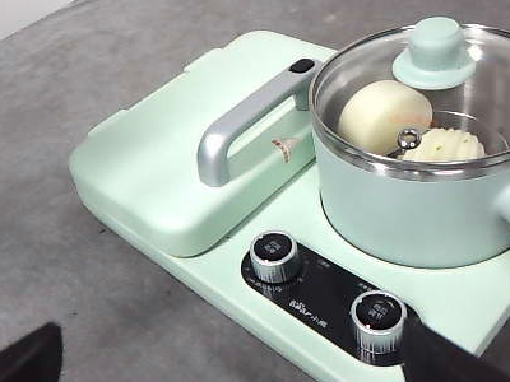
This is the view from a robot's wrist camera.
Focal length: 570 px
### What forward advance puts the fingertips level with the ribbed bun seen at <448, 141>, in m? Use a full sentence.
The gripper's remaining advance to be level with the ribbed bun seen at <448, 141> is 0.248 metres.

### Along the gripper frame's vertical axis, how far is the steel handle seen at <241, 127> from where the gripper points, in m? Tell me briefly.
Move 0.030 metres down.

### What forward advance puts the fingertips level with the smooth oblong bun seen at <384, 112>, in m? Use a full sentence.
The gripper's remaining advance to be level with the smooth oblong bun seen at <384, 112> is 0.296 metres.

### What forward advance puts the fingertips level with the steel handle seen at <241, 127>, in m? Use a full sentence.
The gripper's remaining advance to be level with the steel handle seen at <241, 127> is 0.310 metres.

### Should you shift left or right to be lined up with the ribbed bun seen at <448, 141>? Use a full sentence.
Measured against the claw, the ribbed bun seen at <448, 141> lies right.

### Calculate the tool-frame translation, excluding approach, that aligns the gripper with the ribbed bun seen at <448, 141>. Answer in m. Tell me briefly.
Move the gripper 0.137 metres right and 0.024 metres down.

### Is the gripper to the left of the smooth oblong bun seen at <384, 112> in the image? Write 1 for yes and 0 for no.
1

